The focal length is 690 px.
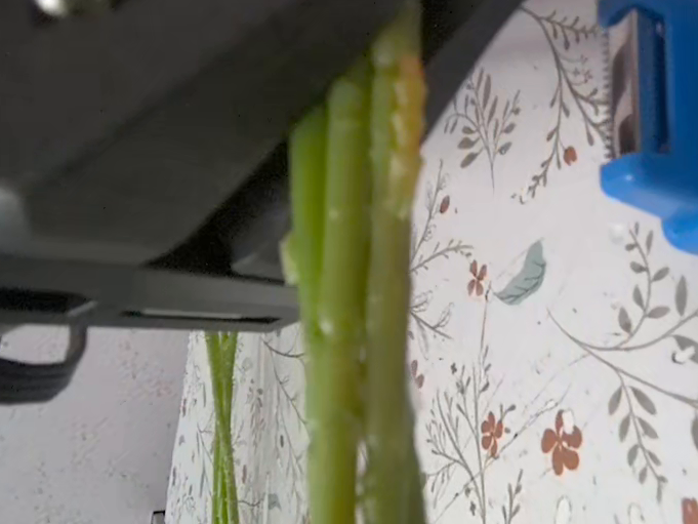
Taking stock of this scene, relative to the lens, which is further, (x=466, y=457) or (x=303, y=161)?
(x=466, y=457)

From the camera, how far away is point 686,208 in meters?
0.104

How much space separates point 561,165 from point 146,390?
2.218ft

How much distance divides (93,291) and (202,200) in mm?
20

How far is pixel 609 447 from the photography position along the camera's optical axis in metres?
0.165

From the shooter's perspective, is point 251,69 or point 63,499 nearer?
point 251,69

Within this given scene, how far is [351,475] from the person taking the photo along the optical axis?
70mm

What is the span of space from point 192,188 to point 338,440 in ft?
0.099

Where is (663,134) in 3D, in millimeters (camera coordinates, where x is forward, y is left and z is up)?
(102, -50, 19)

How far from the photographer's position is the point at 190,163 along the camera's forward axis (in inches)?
3.05

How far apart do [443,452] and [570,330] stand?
0.265 ft

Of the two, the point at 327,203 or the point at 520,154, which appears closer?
the point at 327,203

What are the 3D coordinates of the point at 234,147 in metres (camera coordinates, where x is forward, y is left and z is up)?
(0.079, 0.011, 0.011)

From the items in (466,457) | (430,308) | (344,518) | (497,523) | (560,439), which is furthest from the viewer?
(430,308)

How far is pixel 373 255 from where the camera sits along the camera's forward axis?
74mm

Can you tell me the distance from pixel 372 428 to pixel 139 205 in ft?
0.106

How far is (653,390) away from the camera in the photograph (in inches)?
6.02

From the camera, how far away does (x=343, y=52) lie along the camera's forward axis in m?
0.076

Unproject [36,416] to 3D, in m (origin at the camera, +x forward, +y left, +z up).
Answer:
(0.775, 0.296, -0.145)

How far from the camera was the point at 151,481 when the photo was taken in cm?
81.1

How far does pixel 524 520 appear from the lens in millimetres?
196

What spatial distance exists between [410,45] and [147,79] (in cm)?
2.7

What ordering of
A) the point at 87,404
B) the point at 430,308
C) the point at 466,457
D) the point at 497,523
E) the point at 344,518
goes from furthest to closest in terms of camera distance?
the point at 87,404
the point at 430,308
the point at 466,457
the point at 497,523
the point at 344,518
